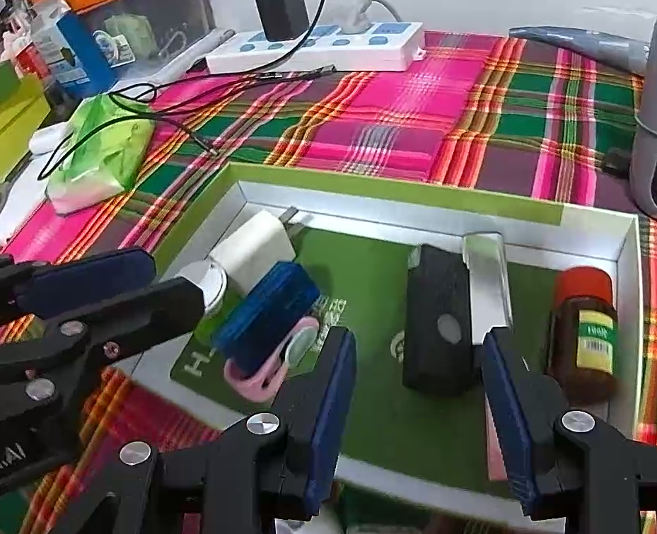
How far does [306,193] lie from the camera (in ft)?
0.847

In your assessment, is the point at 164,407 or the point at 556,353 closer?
the point at 556,353

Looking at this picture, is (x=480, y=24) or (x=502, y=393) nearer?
(x=502, y=393)

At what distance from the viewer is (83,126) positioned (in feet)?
1.201

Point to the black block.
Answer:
[440, 322]

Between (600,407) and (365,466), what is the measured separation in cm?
10.0

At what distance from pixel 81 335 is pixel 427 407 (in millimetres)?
136

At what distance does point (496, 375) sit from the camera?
9.8cm

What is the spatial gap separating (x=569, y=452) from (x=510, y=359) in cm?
3.2

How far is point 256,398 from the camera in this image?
0.635 ft

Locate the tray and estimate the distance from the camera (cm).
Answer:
(627, 315), 15.0 cm

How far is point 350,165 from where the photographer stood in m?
0.297

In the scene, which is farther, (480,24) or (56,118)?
(56,118)

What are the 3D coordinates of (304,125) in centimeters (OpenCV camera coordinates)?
(-2.2, -11.4, 34.2)

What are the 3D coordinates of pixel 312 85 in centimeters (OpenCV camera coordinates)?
(-2.1, -17.5, 39.9)

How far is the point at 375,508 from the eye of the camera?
0.155m

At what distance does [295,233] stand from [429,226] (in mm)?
81

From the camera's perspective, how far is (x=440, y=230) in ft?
0.753

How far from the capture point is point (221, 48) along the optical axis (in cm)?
47.6
